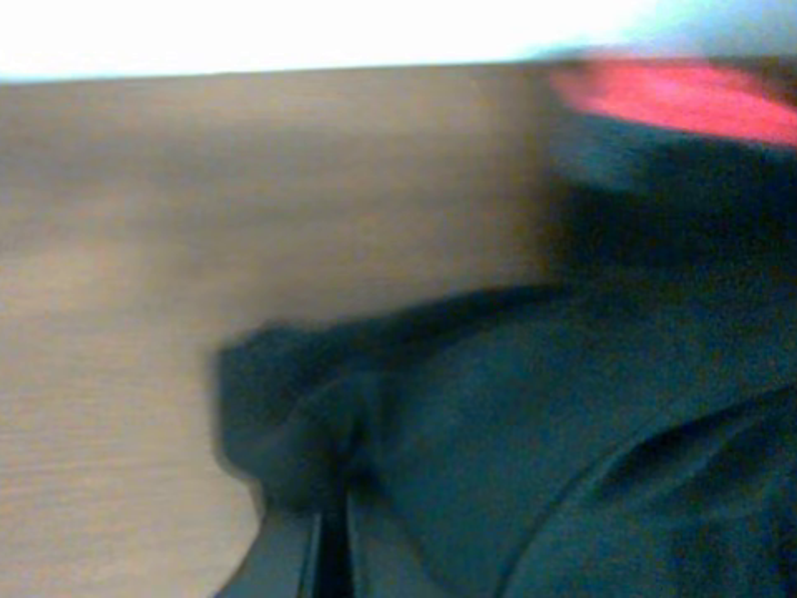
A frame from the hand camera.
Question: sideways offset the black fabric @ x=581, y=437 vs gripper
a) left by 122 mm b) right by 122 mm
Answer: b

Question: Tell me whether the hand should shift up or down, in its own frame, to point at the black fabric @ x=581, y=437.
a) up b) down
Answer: b

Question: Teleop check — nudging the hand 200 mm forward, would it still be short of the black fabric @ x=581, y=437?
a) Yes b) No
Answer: b

